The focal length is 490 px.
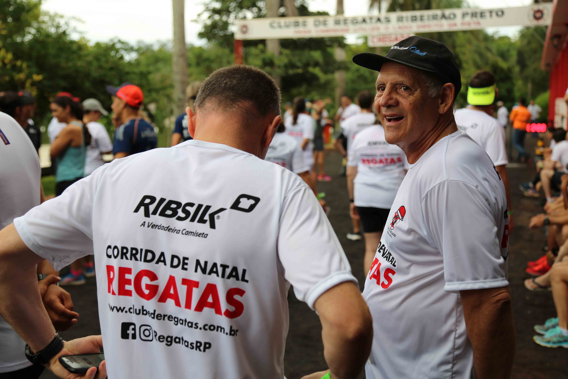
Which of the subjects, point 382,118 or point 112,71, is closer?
point 382,118

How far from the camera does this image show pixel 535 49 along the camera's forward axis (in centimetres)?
3888

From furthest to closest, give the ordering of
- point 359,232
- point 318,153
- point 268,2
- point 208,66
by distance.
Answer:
point 208,66
point 268,2
point 318,153
point 359,232

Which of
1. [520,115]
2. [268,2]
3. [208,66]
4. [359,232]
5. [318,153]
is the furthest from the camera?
[208,66]

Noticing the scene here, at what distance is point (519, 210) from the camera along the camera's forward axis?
31.1 ft

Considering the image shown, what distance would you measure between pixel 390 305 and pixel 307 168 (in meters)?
4.08

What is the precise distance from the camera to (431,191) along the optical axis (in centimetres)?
177

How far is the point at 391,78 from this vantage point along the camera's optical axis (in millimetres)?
2117

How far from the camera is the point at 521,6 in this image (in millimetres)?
12539

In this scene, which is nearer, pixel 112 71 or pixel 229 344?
pixel 229 344

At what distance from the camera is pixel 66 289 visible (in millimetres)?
5645

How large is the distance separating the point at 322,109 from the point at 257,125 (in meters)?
14.1

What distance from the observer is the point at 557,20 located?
40.6ft

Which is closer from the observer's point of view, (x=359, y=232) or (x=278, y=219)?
(x=278, y=219)

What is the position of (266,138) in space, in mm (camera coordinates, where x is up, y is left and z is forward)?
(171, 58, 1651)

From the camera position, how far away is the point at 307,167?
5.98 metres

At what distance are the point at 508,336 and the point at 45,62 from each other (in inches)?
588

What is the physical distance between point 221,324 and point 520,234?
7.51m

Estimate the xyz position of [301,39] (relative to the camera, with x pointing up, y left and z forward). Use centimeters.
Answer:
(759, -91, 2486)

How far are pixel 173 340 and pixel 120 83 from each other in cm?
1520

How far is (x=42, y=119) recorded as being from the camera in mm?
14047

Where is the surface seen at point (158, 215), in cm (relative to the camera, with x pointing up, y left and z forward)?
(-8, 37, 144)

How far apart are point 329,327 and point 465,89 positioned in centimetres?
3578
